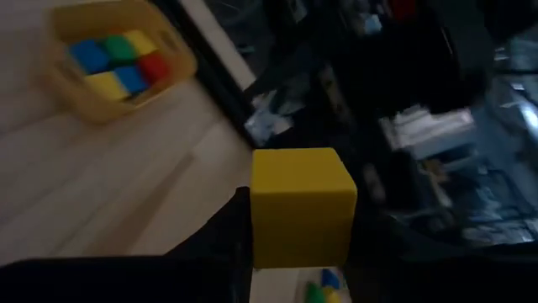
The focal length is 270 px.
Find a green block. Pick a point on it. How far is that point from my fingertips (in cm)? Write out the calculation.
Where the fingertips would meet: pixel (296, 201), depth ≈ 11.0 cm
Green block: pixel (116, 45), depth ≈ 29.6 cm
Forward = object depth - fingertip depth = 29.6 - 11.0 = 18.6 cm
Right of the fingertips ≈ -18.0 cm
Down from the fingertips ≈ -13.8 cm
Distance = √(forward² + right² + down²) = √(18.6² + (-18.0)² + (-13.8)²) = 29.3 cm
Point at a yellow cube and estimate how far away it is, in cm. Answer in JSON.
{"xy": [303, 188], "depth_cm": 7.8}
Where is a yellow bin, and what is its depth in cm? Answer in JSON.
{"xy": [92, 20], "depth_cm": 27.8}
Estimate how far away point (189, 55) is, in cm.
35.7
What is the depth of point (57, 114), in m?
0.25
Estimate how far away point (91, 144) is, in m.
0.27
